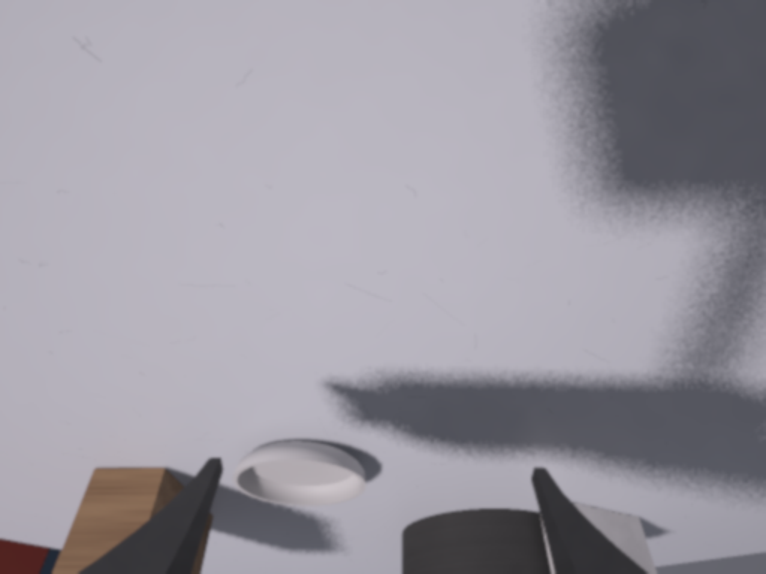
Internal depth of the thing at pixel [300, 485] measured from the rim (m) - 0.008 metres
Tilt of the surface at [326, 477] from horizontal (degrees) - 1 degree
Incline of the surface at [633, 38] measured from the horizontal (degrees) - 0 degrees
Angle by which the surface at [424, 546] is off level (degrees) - 88 degrees
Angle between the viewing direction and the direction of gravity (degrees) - 49 degrees
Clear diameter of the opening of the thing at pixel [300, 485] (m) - 0.058 metres
